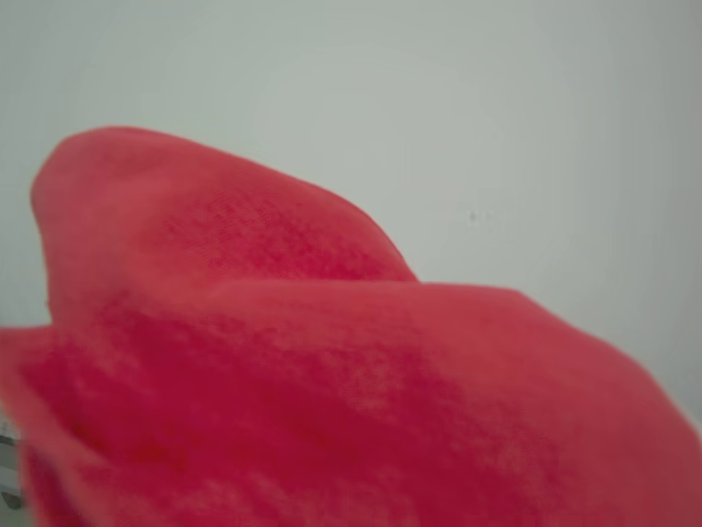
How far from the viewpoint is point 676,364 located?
0.477 m

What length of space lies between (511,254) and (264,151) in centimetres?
39.0

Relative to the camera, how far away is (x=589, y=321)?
49.4 cm

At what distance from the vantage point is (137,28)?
22.24 inches

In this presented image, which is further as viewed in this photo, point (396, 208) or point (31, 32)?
point (31, 32)

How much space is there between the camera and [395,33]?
1.582 ft

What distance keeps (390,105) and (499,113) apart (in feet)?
0.454

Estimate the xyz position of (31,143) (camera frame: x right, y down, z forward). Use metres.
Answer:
(-0.642, -0.243, 0.666)

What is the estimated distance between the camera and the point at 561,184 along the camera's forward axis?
1.546 feet

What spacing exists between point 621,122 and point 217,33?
0.556 metres

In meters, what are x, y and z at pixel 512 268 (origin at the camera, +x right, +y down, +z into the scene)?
(0.219, 0.007, 0.503)

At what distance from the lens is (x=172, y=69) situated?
565mm

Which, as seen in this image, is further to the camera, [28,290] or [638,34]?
[28,290]

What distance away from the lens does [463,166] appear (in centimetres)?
49.5

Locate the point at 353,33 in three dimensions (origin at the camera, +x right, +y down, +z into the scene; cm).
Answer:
(0.1, -30.5, 49.4)

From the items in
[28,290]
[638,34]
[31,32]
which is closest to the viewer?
[638,34]

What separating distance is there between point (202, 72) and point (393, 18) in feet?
0.971

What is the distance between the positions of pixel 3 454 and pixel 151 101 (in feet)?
2.756

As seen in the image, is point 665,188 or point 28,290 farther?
point 28,290

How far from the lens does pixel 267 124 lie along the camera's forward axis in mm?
546

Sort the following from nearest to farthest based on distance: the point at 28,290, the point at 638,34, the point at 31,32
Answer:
the point at 638,34
the point at 31,32
the point at 28,290

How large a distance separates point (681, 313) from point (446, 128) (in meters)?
0.383

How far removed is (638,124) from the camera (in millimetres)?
440
